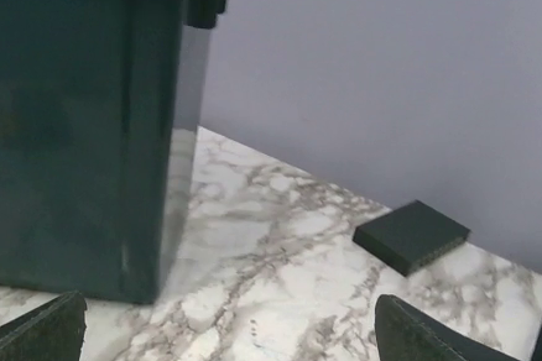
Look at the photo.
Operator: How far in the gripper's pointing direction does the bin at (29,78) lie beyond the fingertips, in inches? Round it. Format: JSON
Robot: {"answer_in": 10}
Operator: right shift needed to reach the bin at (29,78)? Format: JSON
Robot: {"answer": false}
